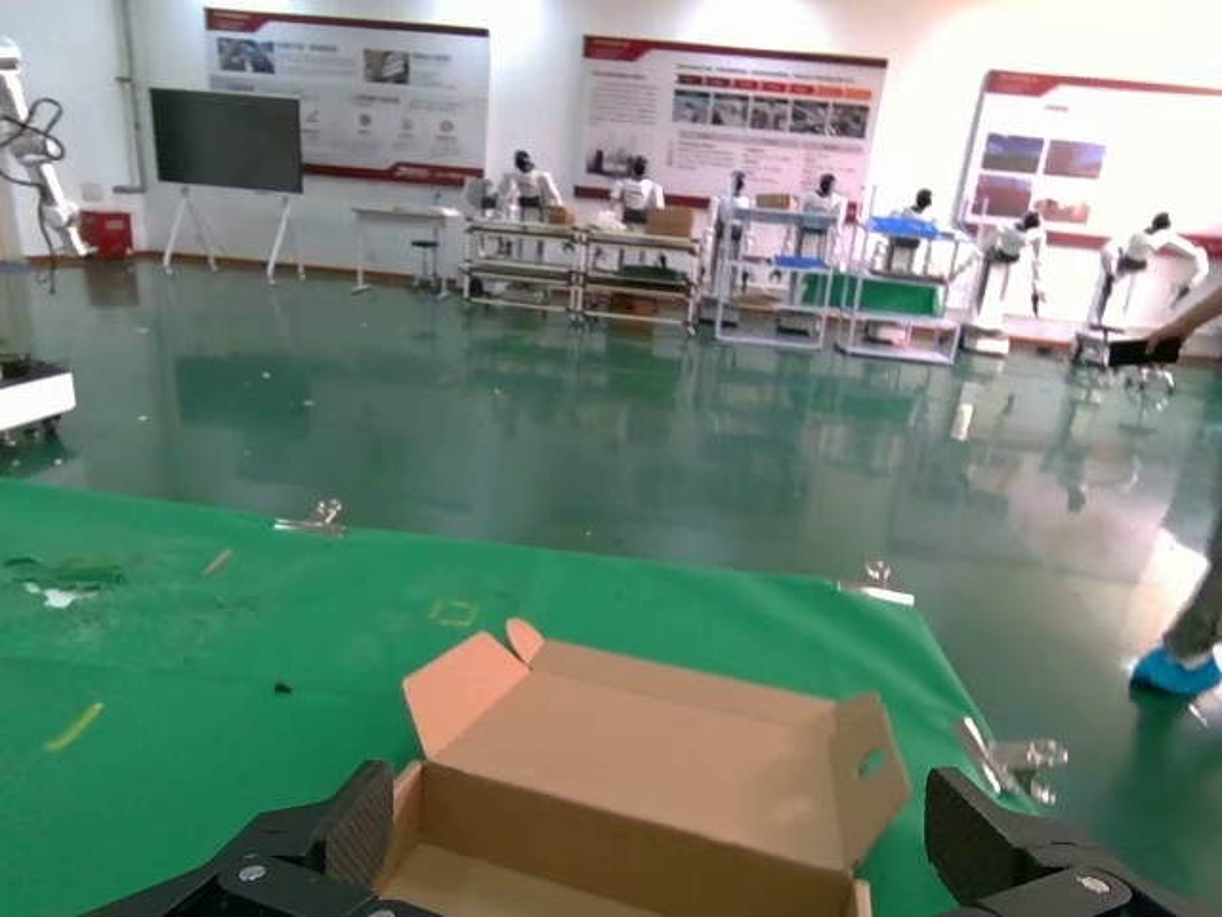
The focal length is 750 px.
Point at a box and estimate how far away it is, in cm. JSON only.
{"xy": [650, 767], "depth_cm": 47.2}
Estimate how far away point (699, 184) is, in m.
5.670
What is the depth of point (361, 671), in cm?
57.4
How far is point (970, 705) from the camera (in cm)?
60.0
